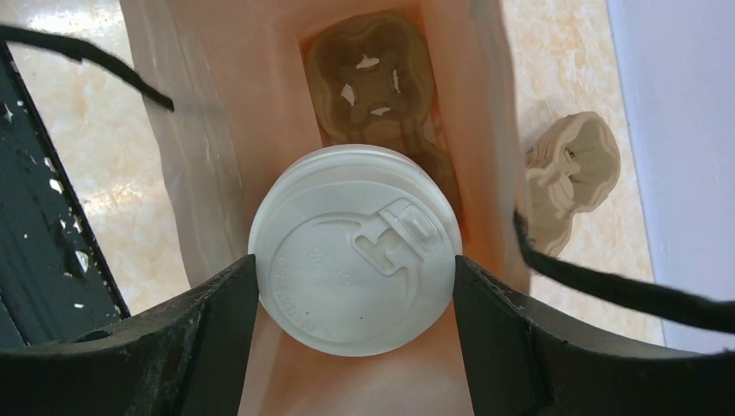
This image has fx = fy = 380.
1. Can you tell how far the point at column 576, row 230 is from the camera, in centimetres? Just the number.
54.6
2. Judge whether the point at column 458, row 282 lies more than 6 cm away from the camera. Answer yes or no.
yes
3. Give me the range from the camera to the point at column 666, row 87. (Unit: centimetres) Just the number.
54.9
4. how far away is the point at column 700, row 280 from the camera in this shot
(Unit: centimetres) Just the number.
60.0
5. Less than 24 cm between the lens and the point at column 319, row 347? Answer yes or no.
yes
